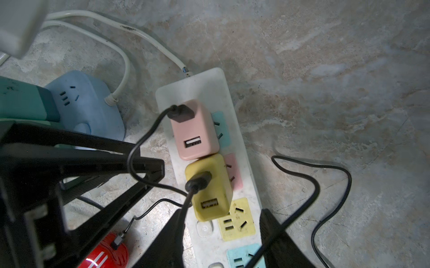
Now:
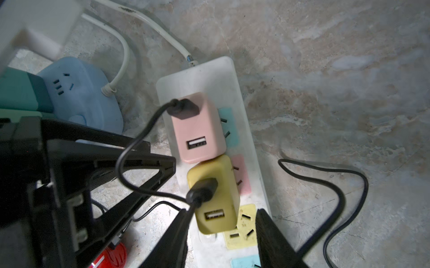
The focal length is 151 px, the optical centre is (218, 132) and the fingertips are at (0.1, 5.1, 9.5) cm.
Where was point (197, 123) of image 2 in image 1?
[193, 125]
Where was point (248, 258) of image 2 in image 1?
[243, 248]
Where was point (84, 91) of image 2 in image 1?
[88, 101]
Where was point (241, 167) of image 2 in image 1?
[233, 165]
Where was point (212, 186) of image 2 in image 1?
[207, 177]
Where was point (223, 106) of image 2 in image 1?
[216, 111]
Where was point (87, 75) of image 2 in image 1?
[91, 86]
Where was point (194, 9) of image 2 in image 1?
[188, 26]
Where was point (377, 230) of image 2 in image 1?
[358, 218]
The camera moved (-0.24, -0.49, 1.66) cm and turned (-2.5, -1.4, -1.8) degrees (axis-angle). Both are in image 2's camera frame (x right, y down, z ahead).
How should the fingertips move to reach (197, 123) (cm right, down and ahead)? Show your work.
Match in image 1: (193, 125)
Lens distortion: small
Corrected for the turn = (193, 125) rotated by (2.5, 1.4, 1.8) degrees = (197, 118)
Parallax in y = 118 - 123 = -5 px, too small to triangulate
Estimated depth ≈ 9.3 cm
Right of the camera = (x - centre x) × depth / focal length = (197 - 218) × 9.3 / 151 = -1.3 cm
Down from the camera = (y - centre y) × depth / focal length = (123 - 132) × 9.3 / 151 = -0.6 cm
Offset = (right, down, depth) - fingertips = (-1.3, -0.6, 9.3) - (0.1, 5.1, 9.5) = (-1.4, -5.7, -0.2) cm
If I closed now, would that point be between the fingertips? no
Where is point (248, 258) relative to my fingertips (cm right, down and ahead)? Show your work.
Match in image 1: (243, 248)
Lens distortion: small
Corrected for the turn = (243, 248) rotated by (2.5, 1.4, 1.8) degrees = (242, 239)
Parallax in y = 239 - 258 = -19 px
Pixels from centre = 239 - 132 = 107 px
Depth = (focal length × move down - pixels from centre × move ahead) / parallax = (151 × (-0.49) - 107 × 1.66) / (-19) = (-73.99 - 177.62) / (-19) = -251.61 / (-19) = 13.2 cm
Right of the camera ≈ 2.7 cm
Down from the camera ≈ 10.3 cm
Offset = (right, down, depth) - fingertips = (2.7, 10.3, 13.2) - (0.1, 5.1, 9.5) = (2.6, 5.2, 3.7) cm
If I closed now, would that point be between the fingertips? no
